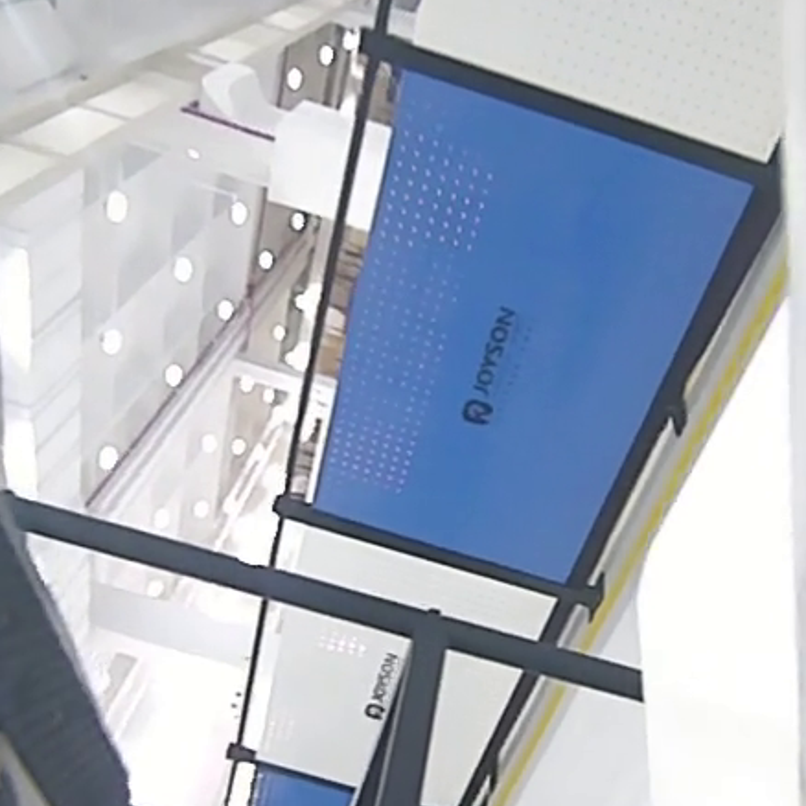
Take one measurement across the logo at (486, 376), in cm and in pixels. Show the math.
Actual span ~ 37.7 cm
Edge pixels: (474, 423), (506, 306)
Apparent span = sqrt((506 - 474)**2 + (423 - 306)**2) = 121 px
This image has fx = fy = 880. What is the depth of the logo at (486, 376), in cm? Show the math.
Depth = focal length * actual span / apparent span = 880 * 37.7 / 121 = 274.2 cm
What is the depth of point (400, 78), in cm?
217.2
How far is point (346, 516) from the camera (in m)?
3.038
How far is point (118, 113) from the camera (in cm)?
504.5
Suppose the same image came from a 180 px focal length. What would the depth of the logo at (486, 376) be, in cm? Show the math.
Depth = focal length * actual span / apparent span = 180 * 37.7 / 121 = 56.1 cm
